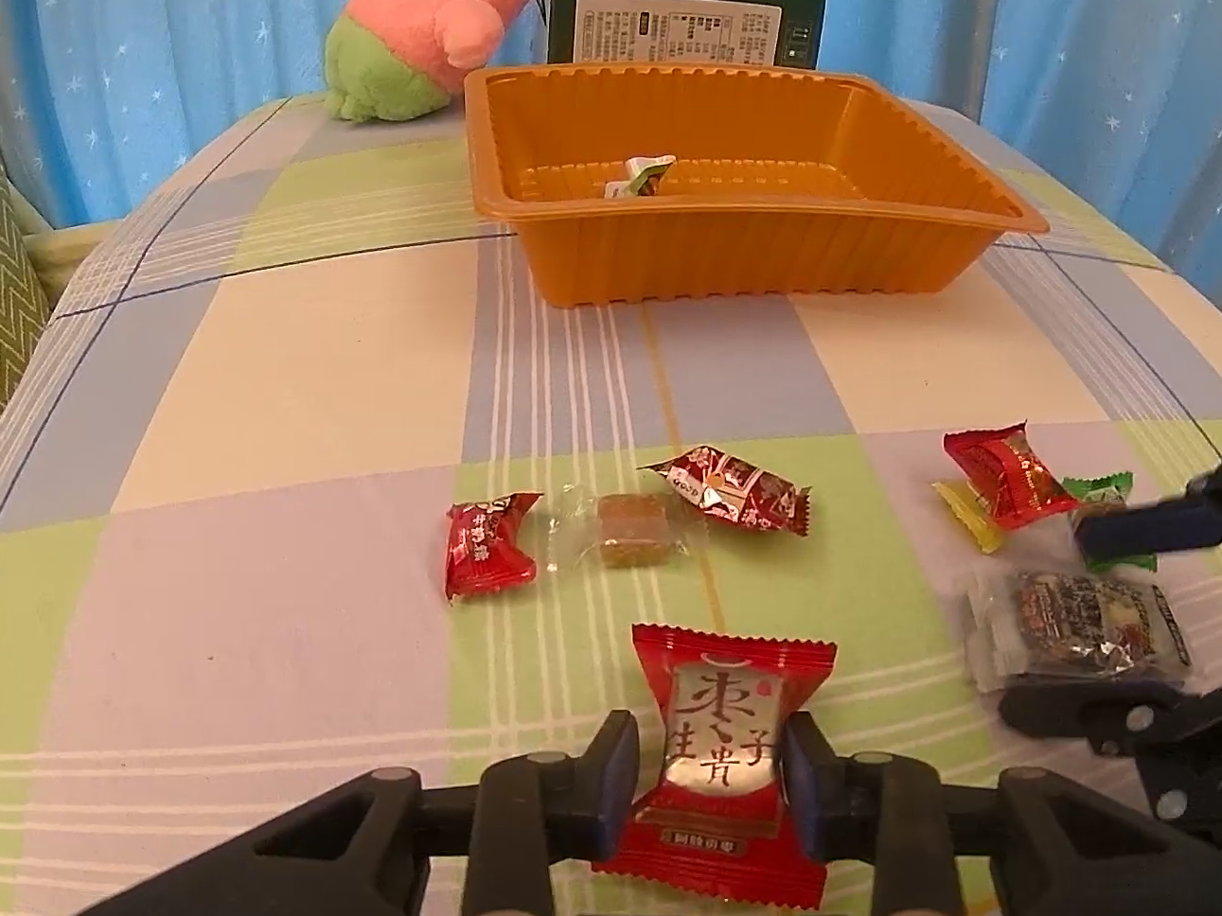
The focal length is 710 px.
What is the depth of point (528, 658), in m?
0.190
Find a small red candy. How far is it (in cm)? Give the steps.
Position in the image: (724, 487)
Opposite edges: (666, 461), (807, 524)
Size in the image = sqrt((807 - 666)**2 + (524 - 461)**2) = 154 px
Actual size ~ 4.8 cm
Depth = focal length * actual size / size in the image = 710 * 4.8 / 154 = 22.1 cm
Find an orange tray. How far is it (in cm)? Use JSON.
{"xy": [804, 180], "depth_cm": 41.5}
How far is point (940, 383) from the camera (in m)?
0.299
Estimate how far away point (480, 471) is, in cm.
23.1
